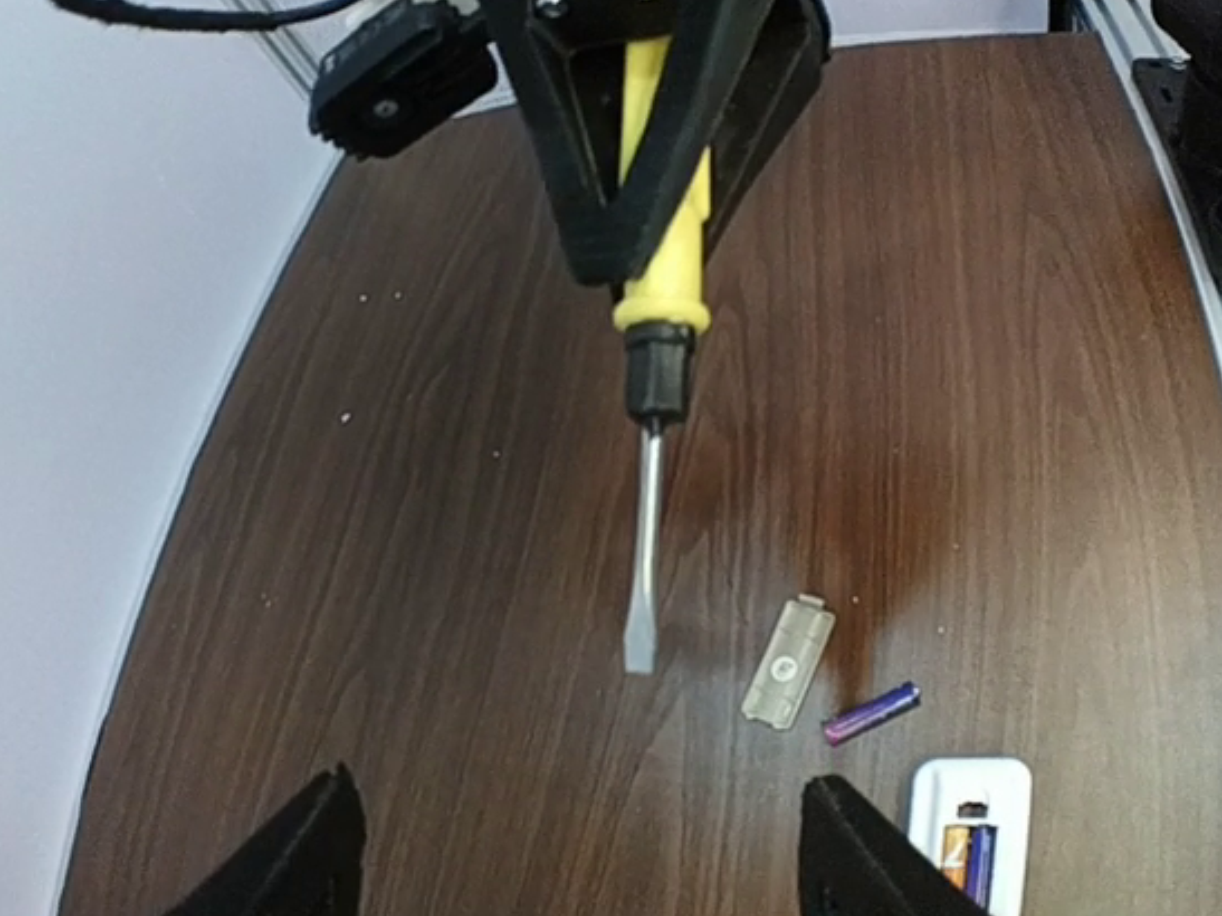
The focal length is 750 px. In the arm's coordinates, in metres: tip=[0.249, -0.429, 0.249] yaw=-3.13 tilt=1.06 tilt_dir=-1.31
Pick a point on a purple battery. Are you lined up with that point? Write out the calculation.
Purple battery: at (901, 700)
Where the gripper would land if lowered vertically: (803, 838)
Offset right in the image ≈ 0.048 m
Offset up in the image ≈ 0.053 m
Image right, in the arm's axes = (cos(yaw), sin(yaw)) = (cos(-3.13), sin(-3.13)) = (-1.000, -0.012)
Image up, in the arm's axes = (-sin(yaw), cos(yaw)) = (0.012, -1.000)
Move = offset right * image right + offset up * image up = 0.048 * (-1.000, -0.012) + 0.053 * (0.012, -1.000) = (-0.047, -0.054) m
New position = tip + move = (0.249, -0.429) + (-0.047, -0.054) = (0.202, -0.483) m
Distance to move = sqrt((-0.047)^2 + (-0.054)^2) = 0.072 m
Lined up (within 0.02 m)? 0.072 >= 0.02, so no
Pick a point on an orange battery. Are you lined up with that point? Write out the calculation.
Orange battery: at (957, 834)
Where the gripper would land if lowered vertically: (803, 838)
Offset right in the image ≈ 0.063 m
Offset up in the image ≈ -0.008 m
Image right, in the arm's axes = (cos(yaw), sin(yaw)) = (cos(-3.13), sin(-3.13)) = (-1.000, -0.012)
Image up, in the arm's axes = (-sin(yaw), cos(yaw)) = (0.012, -1.000)
Move = offset right * image right + offset up * image up = 0.063 * (-1.000, -0.012) + (-0.008) * (0.012, -1.000) = (-0.063, 0.007) m
New position = tip + move = (0.249, -0.429) + (-0.063, 0.007) = (0.186, -0.422) m
Distance to move = sqrt((-0.063)^2 + 0.007^2) = 0.063 m
Lined up (within 0.02 m)? 0.063 >= 0.02, so no
